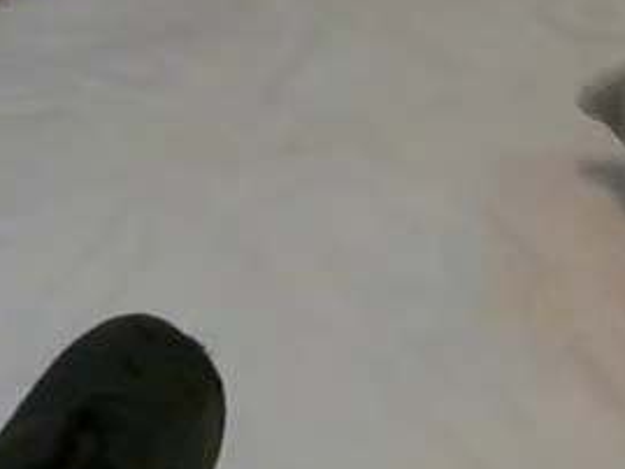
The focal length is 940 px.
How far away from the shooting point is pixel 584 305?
36.1cm

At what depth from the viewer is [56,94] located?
1.860 ft

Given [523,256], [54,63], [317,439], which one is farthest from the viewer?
[54,63]

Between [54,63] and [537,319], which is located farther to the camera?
[54,63]

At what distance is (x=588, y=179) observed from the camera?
43.9 cm

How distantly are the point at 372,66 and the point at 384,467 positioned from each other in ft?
1.046

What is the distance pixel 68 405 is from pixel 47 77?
53.5cm

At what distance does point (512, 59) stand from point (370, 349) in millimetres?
283

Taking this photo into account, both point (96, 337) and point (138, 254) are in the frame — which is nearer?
point (96, 337)

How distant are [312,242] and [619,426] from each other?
161 millimetres

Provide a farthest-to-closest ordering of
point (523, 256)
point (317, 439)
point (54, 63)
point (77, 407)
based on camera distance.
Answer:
1. point (54, 63)
2. point (523, 256)
3. point (317, 439)
4. point (77, 407)

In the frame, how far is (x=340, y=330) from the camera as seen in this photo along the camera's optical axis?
14.26 inches

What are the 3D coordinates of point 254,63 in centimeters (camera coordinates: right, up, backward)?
(-3.3, 10.2, -58.4)

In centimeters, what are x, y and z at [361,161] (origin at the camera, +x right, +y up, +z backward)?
(2.5, 3.6, -47.1)

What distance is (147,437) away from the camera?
8.3 centimetres

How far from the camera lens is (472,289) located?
377 mm

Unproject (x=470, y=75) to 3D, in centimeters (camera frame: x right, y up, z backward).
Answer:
(9.3, 9.3, -55.0)

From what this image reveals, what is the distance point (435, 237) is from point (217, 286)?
9.6 cm

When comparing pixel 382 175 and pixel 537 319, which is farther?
pixel 382 175

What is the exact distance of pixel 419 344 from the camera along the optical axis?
352 millimetres

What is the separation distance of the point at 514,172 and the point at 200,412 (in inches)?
14.77

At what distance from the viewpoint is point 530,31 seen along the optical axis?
604 millimetres

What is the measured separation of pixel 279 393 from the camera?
33.7cm
